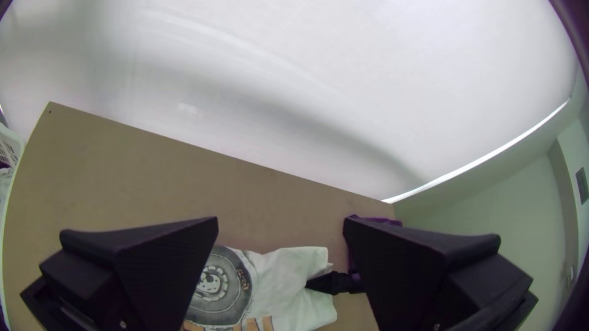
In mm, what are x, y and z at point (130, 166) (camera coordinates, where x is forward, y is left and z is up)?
(332, 286, 6)

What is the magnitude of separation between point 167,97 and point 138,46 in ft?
0.45

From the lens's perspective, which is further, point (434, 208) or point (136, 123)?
point (434, 208)

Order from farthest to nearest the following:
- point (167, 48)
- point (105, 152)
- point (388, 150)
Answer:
1. point (388, 150)
2. point (105, 152)
3. point (167, 48)

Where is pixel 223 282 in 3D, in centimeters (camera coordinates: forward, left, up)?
(29.7, 9.1, -18.1)

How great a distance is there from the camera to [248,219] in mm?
438

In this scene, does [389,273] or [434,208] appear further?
[434,208]

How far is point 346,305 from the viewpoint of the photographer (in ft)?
1.57

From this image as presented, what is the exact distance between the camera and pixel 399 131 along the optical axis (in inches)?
20.63

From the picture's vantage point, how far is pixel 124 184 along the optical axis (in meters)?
0.31

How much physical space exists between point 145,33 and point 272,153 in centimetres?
44.6

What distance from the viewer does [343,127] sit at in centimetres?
50.7

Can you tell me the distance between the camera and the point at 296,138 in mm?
542

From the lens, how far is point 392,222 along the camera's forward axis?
0.69 metres

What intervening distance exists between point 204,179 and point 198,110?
0.15m

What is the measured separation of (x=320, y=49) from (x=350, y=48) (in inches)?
2.05

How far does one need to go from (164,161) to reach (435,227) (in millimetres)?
2090

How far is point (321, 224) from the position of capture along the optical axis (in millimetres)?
547

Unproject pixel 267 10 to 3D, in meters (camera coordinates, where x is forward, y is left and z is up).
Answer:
(0.244, 0.018, 0.231)

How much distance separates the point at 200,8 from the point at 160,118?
0.28 m

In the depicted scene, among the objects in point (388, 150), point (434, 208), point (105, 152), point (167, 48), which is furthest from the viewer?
point (434, 208)

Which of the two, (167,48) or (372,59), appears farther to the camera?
(372,59)

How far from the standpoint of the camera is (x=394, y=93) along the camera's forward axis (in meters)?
0.40
